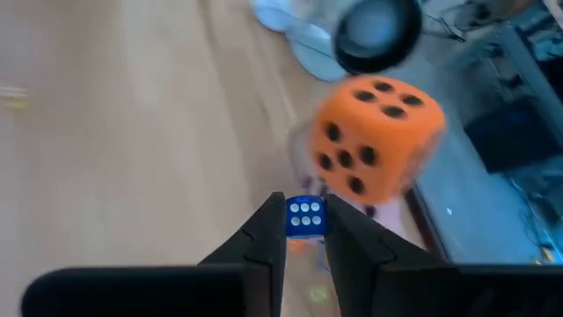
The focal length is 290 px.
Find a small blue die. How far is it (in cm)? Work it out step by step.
Position in the image: (305, 216)
Opposite edges: (306, 195), (306, 238)
Span in pixels = 238 - 195 = 43 px
Physical span ~ 1.4 cm
Depth = focal length * physical span / span in pixels = 290 * 1.4 / 43 = 9.4 cm
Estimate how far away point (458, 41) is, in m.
2.926
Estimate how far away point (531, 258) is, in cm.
203.3
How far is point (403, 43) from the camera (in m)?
0.350
